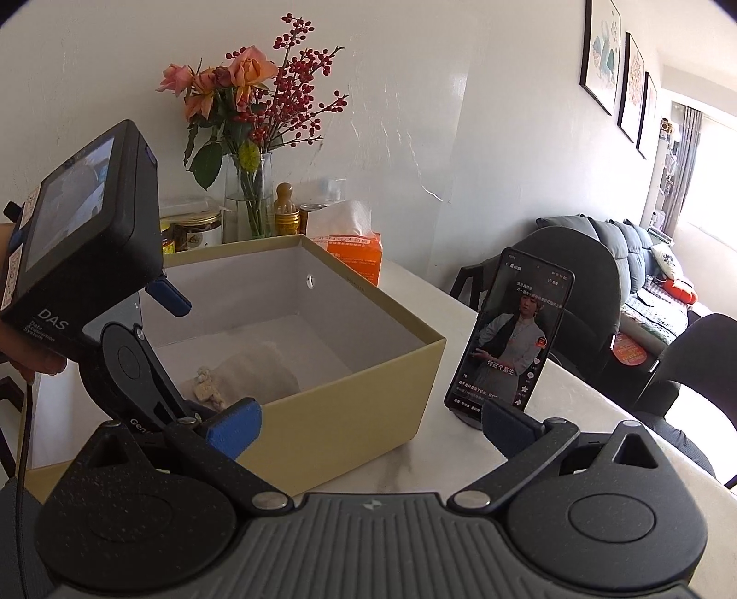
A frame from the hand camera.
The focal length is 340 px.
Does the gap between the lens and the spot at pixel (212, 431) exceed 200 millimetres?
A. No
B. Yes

A. No

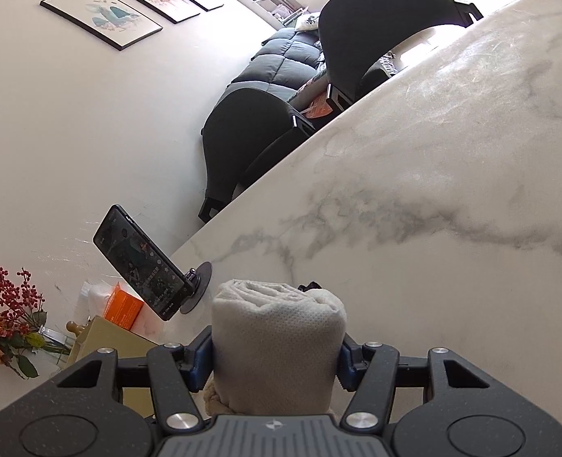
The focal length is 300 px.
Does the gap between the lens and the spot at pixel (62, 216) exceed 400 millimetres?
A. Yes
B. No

A. Yes

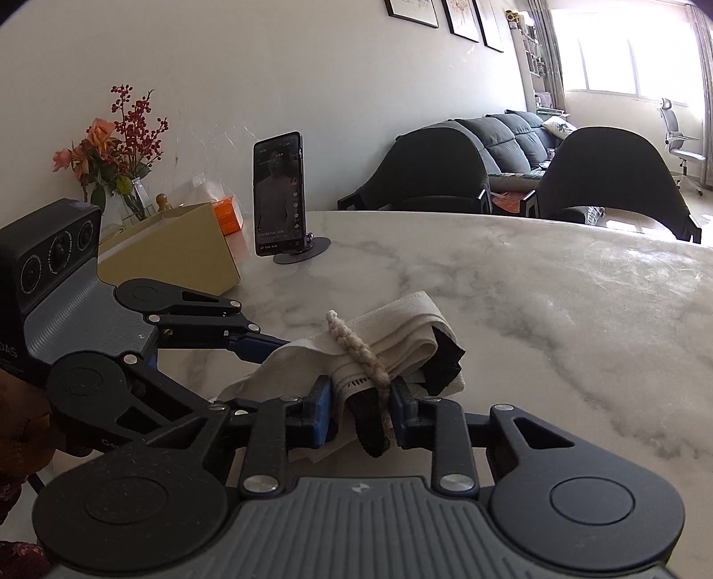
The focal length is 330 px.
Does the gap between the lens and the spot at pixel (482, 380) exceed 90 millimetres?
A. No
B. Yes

B. Yes

